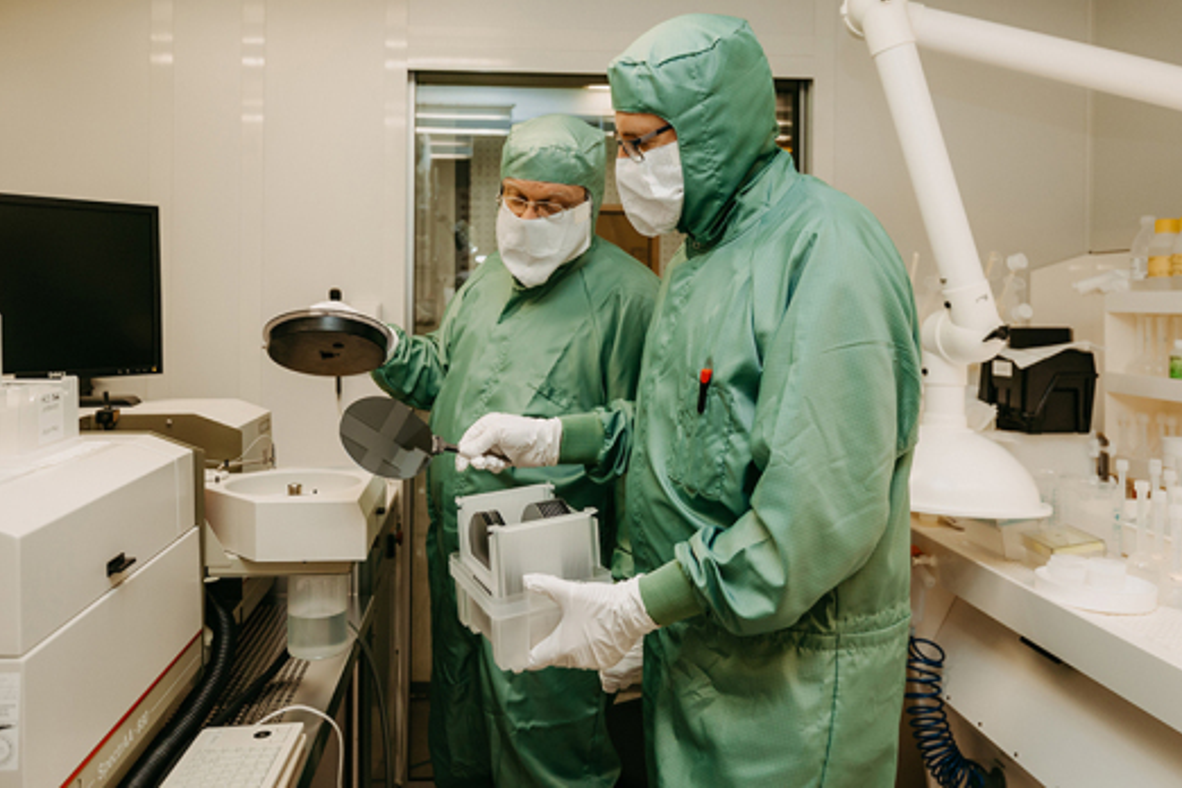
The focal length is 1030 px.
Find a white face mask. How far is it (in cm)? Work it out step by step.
Location: (651, 189)
Endpoints: (651, 150), (653, 234)
Apparent size = √((653 − 651)² + (234 − 150)²) = 84 px
Physical size ≈ 11.6 cm
Depth = focal length × physical size ÷ apparent size = 1030 × 11.6 ÷ 84 = 142.2 cm
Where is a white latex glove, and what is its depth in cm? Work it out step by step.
Location: (589, 623)
Endpoints: (530, 651), (651, 619)
Apparent size = √((651 − 530)² + (651 − 619)²) = 125 px
Physical size ≈ 15.3 cm
Depth = focal length × physical size ÷ apparent size = 1030 × 15.3 ÷ 125 = 126.1 cm
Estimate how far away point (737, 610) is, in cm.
118.2
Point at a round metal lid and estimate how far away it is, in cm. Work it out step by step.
Location: (327, 343)
Endpoints: (266, 338), (386, 345)
Apparent size = √((386 − 266)² + (345 − 338)²) = 120 px
Physical size ≈ 20.3 cm
Depth = focal length × physical size ÷ apparent size = 1030 × 20.3 ÷ 120 = 174.2 cm
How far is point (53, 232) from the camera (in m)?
1.831
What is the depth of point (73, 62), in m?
2.559
